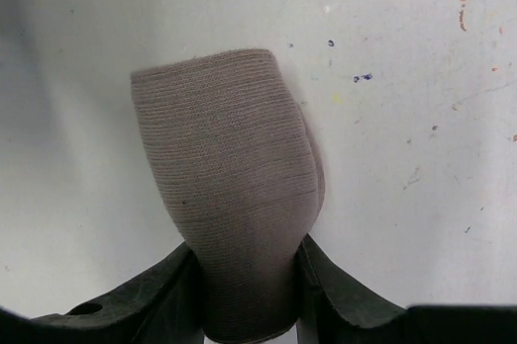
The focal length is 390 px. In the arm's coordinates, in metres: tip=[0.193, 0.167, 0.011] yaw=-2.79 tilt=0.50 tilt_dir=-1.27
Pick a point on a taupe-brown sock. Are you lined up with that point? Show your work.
Taupe-brown sock: pixel (228, 152)
Where the gripper would land: (251, 236)
Offset right in the image ≈ -0.005 m
Offset up in the image ≈ 0.044 m
Image right, in the arm's axes = (cos(yaw), sin(yaw)) = (cos(-2.79), sin(-2.79)) = (-0.939, -0.344)
Image up, in the arm's axes = (-sin(yaw), cos(yaw)) = (0.344, -0.939)
Move = offset right × image right + offset up × image up = -0.005 × (-0.939, -0.344) + 0.044 × (0.344, -0.939) = (0.020, -0.040) m
New position = tip + move = (0.193, 0.167) + (0.020, -0.040) = (0.213, 0.127) m
Distance to move = √(0.020² + (-0.040)²) = 0.045 m
Lined up (within 0.02 m)? 0.045 ≥ 0.02, so no
